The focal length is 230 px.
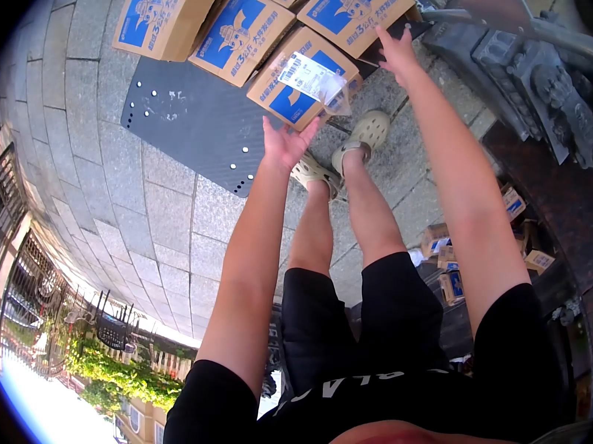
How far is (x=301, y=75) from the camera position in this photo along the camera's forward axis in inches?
15.97

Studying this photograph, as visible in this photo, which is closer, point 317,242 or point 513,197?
point 317,242

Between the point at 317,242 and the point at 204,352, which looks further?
the point at 317,242

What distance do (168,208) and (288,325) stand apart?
3.347ft

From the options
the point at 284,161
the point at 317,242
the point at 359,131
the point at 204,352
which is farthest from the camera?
the point at 359,131

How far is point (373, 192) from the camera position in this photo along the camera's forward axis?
0.644 metres

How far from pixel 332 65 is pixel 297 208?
2.495 feet

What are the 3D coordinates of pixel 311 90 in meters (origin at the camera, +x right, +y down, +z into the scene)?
(0.028, -0.281, 0.432)

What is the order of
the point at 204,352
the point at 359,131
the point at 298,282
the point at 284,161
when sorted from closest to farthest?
the point at 204,352
the point at 284,161
the point at 298,282
the point at 359,131

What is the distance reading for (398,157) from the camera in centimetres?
85.4

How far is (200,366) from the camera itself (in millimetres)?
206

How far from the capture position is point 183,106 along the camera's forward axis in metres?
0.544

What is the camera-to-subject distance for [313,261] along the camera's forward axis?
59.9 centimetres

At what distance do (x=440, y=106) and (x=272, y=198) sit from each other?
0.309m

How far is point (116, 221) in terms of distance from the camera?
1.280 meters

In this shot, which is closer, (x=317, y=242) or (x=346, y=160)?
(x=317, y=242)

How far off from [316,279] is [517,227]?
1.197 meters

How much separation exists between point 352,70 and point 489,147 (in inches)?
29.78

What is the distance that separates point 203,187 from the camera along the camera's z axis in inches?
40.72

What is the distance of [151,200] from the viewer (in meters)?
1.121

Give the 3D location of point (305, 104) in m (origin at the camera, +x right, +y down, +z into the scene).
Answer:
(0.016, -0.259, 0.455)

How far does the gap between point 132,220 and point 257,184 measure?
1.361m

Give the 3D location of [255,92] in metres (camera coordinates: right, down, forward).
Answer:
(-0.093, -0.279, 0.433)
